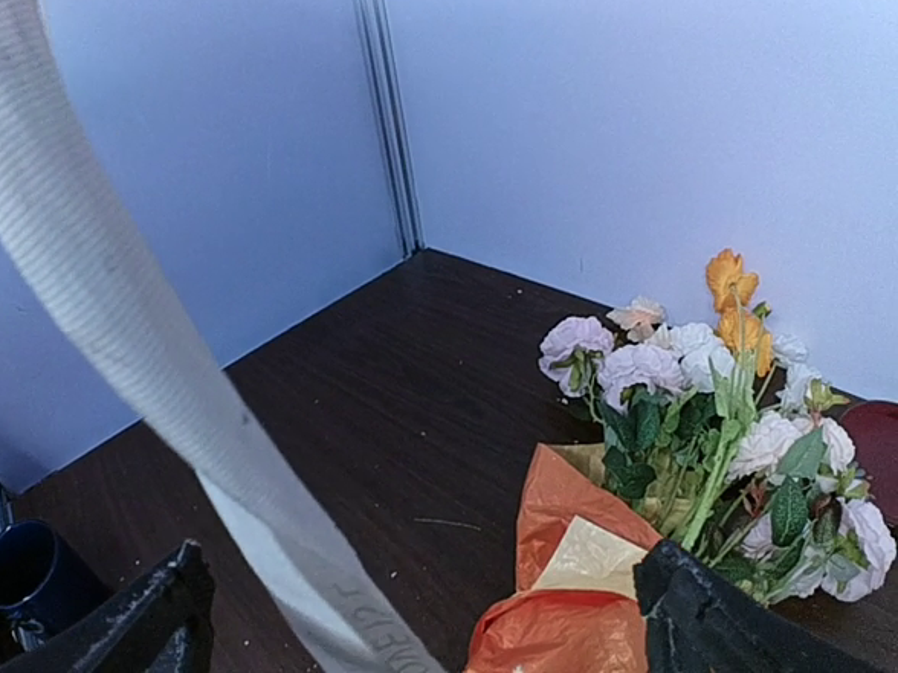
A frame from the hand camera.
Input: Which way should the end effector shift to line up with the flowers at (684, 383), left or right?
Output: right
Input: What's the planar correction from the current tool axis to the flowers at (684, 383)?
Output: 23.9 centimeters right and 14.8 centimeters down
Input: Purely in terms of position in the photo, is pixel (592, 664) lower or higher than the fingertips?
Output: lower
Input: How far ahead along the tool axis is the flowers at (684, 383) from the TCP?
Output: ~29.6 centimeters
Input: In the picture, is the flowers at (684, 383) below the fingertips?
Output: no
